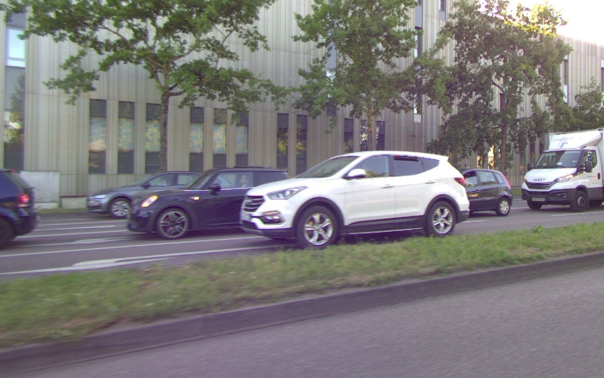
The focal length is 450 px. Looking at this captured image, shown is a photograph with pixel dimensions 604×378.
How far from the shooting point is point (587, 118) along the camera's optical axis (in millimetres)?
29693

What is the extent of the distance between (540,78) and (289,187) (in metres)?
20.6

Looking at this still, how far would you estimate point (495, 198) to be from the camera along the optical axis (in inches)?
524

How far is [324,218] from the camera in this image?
24.6 ft

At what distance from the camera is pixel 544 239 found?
653 cm

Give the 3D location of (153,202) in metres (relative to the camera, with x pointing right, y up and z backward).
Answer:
(-2.89, -0.24, -9.21)

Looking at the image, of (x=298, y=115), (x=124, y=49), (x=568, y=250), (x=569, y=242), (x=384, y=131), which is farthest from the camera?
(x=384, y=131)

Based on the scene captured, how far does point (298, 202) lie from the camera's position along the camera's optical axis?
24.0 feet

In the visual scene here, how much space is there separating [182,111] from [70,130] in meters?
5.42

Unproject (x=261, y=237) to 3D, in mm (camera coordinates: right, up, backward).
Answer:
(-735, -857, -8501)

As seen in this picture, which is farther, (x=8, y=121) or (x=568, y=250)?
(x=8, y=121)

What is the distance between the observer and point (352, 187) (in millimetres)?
7664

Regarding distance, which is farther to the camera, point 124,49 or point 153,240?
point 124,49

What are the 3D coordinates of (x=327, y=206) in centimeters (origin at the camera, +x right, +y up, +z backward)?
(44, -27, -745)

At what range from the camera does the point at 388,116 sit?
31.3 metres

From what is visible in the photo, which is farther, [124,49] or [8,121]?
[8,121]

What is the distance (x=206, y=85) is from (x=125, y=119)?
5.56 metres

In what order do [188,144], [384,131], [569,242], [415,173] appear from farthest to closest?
1. [384,131]
2. [188,144]
3. [415,173]
4. [569,242]

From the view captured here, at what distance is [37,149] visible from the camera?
75.2ft

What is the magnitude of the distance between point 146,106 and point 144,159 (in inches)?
108

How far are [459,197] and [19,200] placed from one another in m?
8.17

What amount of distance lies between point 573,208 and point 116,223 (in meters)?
14.1

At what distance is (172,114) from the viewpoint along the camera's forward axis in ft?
82.9
